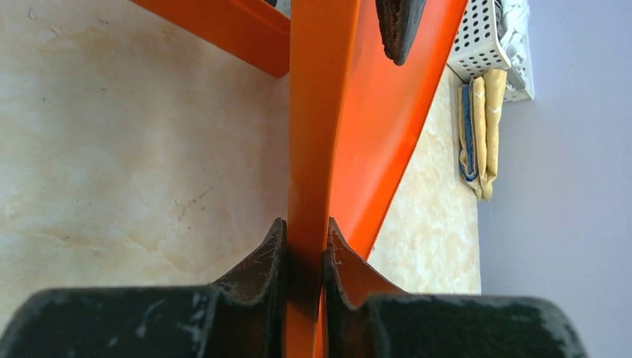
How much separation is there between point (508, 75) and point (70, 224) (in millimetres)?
613

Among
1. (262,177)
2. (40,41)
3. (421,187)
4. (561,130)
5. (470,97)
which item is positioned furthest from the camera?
(561,130)

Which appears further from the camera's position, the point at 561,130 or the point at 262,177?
the point at 561,130

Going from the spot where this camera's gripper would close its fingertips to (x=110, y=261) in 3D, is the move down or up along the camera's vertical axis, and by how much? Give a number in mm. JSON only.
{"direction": "down", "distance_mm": 25}

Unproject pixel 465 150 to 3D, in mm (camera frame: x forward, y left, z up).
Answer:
(515, -239, 49)

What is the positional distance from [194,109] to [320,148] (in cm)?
16.8

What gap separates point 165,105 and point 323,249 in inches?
6.48

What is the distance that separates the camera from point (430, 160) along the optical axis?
45.5 centimetres

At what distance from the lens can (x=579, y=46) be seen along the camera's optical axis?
56.8 centimetres

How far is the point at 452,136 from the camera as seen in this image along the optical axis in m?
0.52

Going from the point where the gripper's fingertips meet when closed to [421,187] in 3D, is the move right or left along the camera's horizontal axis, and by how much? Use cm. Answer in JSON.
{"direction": "right", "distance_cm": 14.4}

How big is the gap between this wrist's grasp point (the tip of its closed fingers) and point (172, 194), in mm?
108

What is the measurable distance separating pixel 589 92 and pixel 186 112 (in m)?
0.65

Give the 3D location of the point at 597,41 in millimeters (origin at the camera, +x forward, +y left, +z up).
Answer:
(550, -485, 241)

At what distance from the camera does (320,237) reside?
0.339 ft

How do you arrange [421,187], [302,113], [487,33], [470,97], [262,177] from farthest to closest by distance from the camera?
[470,97] → [487,33] → [421,187] → [262,177] → [302,113]

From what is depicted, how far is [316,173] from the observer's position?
9.2cm

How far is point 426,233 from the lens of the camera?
0.42m

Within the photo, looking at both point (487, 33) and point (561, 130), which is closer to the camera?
point (487, 33)

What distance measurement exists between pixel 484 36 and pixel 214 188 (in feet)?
1.56

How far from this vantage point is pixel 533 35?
24.76 inches

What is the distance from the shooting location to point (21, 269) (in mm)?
155

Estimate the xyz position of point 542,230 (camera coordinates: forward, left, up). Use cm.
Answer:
(54.2, -38.6, -8.4)

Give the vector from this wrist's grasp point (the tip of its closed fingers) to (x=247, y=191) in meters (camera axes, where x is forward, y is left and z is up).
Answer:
(0.098, 0.048, 0.013)

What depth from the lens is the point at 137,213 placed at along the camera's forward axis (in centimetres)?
19.3

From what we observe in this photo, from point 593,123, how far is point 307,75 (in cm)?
64.8

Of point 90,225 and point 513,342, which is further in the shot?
point 90,225
